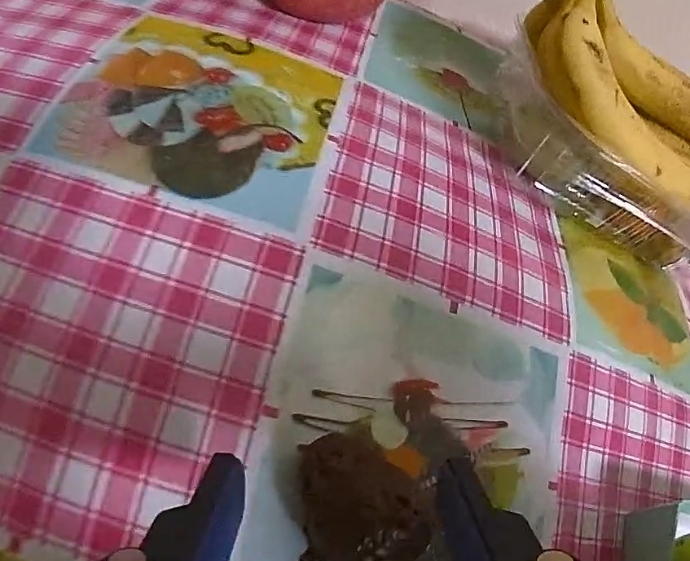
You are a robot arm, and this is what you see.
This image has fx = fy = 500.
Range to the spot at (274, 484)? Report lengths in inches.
~5.6 in
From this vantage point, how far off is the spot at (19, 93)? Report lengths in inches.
~6.8 in
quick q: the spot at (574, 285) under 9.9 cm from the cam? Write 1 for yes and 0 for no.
0
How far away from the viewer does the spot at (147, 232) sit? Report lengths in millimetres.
~166 mm
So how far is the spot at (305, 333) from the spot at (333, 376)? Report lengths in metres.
~0.018 m
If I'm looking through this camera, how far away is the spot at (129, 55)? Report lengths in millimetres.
~204 mm
